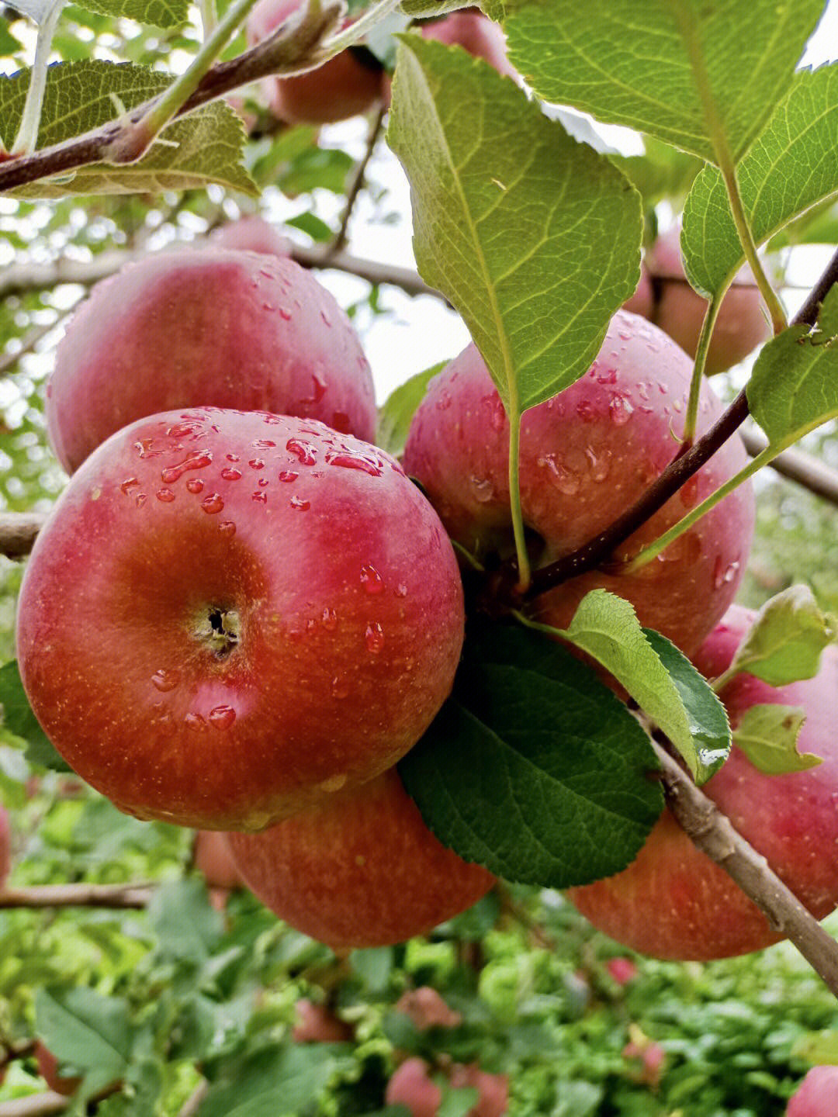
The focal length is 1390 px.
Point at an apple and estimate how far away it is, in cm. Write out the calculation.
Location: (236, 616)
Edges: (22, 674), (455, 562)
Span in pixels = √((455 − 22)² + (674 − 562)²) = 447 px
Real span ≈ 8.0 cm
Distance from the camera = focal length × real span ÷ span in pixels = 1390 × 8.0 ÷ 447 = 24.9 cm
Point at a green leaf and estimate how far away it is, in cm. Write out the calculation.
Location: (512, 219)
Edges: (414, 35), (582, 373)
Span in pixels = √((582 − 414)² + (373 − 35)²) = 377 px
Real span ≈ 6.4 cm
Distance from the camera = focal length × real span ÷ span in pixels = 1390 × 6.4 ÷ 377 = 23.6 cm
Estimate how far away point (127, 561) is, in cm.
24.8
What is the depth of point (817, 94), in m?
0.24
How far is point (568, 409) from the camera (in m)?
0.29
